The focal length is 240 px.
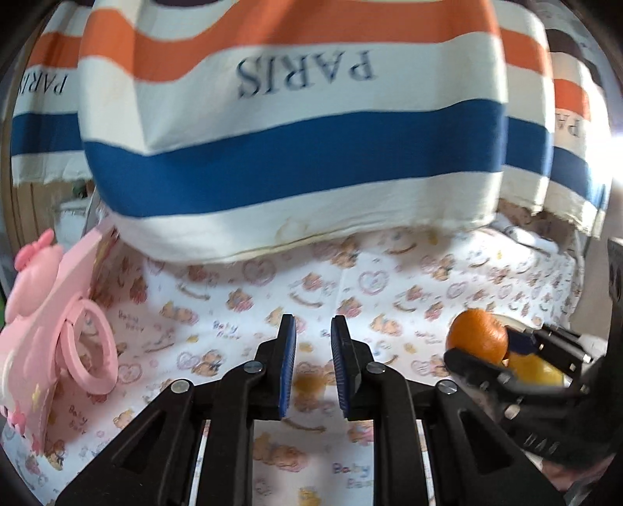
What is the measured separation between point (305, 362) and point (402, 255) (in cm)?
16.1

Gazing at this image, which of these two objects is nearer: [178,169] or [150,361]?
[178,169]

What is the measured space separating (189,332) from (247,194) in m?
0.18

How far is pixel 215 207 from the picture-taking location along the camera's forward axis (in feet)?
0.59

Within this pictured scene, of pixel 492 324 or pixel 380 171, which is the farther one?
pixel 380 171

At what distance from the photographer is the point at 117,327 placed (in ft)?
0.74

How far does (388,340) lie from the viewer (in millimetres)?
280

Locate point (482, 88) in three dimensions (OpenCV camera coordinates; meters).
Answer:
(0.141, -0.140, 0.118)

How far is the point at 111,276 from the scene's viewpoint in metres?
0.24

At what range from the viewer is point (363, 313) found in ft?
0.95

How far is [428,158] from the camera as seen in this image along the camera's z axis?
17.8 centimetres

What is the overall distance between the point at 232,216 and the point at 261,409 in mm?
154

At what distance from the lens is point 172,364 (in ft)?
0.68

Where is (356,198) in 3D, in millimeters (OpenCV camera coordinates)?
(38, -51, 192)

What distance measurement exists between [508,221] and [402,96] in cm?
38.6

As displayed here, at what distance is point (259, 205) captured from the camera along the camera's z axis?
0.610 ft

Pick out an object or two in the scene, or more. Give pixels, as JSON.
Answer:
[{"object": "small yellowish fruit", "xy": [536, 369]}]

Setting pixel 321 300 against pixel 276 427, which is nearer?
pixel 276 427
